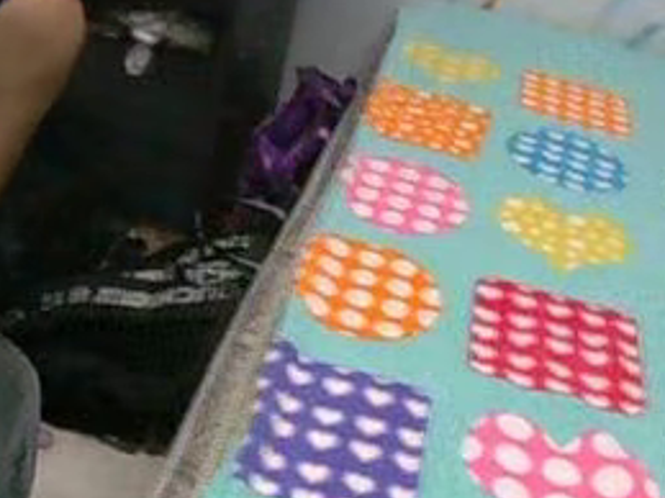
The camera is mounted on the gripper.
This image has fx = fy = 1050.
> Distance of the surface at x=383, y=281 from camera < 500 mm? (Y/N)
N
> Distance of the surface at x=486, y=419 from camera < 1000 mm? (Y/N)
Y
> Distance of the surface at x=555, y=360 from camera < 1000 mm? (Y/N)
Y
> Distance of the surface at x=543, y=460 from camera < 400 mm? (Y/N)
N
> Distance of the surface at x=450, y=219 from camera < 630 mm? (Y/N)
N
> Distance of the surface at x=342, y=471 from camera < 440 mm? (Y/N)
N
